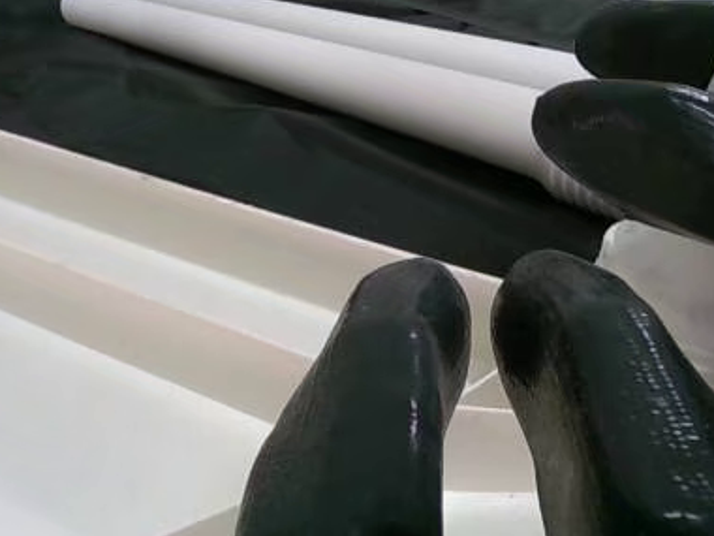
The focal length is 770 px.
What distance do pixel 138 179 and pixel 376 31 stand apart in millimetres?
179

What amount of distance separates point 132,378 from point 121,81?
229 mm

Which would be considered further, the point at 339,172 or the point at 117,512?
the point at 339,172

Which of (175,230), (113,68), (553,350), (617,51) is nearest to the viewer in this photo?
(553,350)

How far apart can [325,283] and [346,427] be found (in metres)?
0.200

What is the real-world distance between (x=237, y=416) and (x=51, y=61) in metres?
0.294

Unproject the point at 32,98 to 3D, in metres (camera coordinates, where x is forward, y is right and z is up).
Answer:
(0.391, -0.165, 0.087)

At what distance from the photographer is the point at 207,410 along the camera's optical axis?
22.7cm

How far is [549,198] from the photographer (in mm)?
324

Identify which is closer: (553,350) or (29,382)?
(553,350)

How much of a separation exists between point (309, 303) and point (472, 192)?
0.335ft

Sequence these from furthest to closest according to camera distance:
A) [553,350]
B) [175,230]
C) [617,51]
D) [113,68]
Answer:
1. [113,68]
2. [175,230]
3. [617,51]
4. [553,350]

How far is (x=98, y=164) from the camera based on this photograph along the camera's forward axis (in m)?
0.295

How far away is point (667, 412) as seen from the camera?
0.062 m

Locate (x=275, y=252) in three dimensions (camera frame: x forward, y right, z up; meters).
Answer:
(0.270, -0.029, 0.006)

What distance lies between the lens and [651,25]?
0.186 m

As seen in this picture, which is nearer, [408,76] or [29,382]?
[29,382]

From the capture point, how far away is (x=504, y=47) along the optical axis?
0.376 m

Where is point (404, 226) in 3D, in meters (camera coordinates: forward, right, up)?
(0.307, 0.020, 0.017)

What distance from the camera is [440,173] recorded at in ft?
1.121

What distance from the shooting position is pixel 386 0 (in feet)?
1.745

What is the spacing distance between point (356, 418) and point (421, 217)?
0.251 metres

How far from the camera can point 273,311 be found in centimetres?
26.2
